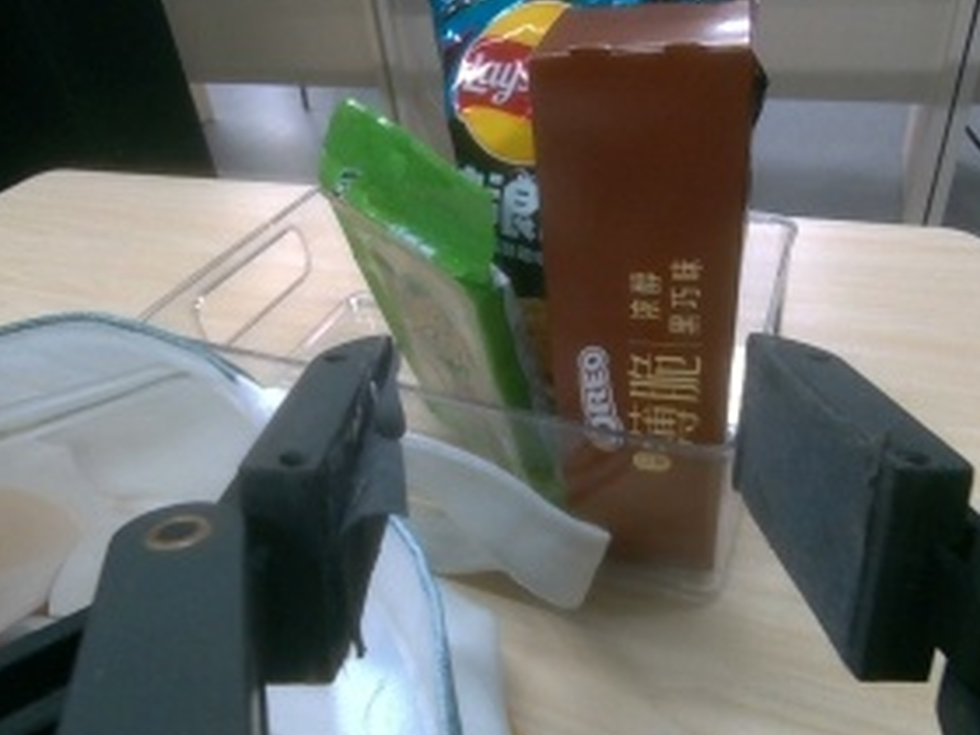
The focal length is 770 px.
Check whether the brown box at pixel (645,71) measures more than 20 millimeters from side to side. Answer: Yep
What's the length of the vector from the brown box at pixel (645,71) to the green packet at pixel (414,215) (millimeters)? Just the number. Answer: 93
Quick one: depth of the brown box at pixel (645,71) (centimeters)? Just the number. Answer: 17.4
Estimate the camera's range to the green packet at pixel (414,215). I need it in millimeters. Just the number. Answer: 242
